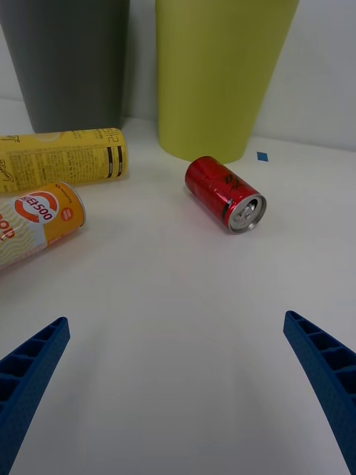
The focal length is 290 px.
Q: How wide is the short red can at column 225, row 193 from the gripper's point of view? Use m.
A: ~0.051 m
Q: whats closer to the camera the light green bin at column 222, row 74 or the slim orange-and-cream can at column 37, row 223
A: The slim orange-and-cream can
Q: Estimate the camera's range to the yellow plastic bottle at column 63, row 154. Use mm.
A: ~341 mm
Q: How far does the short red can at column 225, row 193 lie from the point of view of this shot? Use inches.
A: ~12.7 in
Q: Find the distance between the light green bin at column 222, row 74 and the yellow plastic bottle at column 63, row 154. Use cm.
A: ~23.3 cm
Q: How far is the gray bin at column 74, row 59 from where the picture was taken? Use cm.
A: ~40.6 cm
